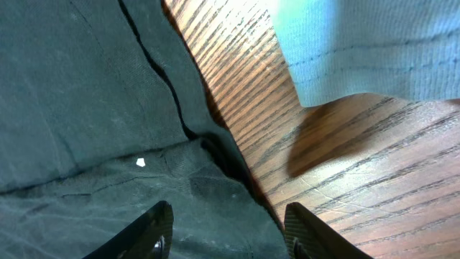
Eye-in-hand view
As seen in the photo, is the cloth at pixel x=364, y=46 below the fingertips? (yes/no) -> No.
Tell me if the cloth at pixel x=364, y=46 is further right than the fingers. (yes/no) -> Yes.
